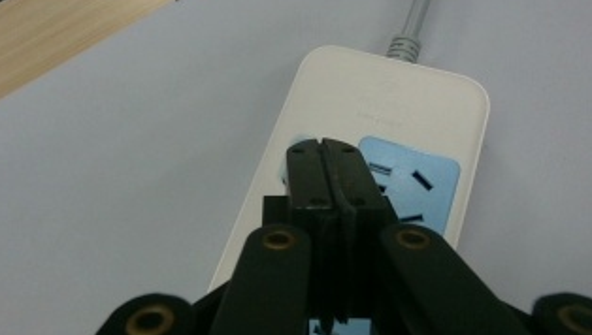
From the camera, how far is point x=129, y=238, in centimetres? 17.5 cm
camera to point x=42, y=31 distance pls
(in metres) 0.249 m
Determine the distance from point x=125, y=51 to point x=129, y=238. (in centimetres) 9.8 cm
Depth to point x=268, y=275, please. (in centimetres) 6.4 cm
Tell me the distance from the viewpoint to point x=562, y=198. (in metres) 0.157 m
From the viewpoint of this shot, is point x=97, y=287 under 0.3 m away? Yes
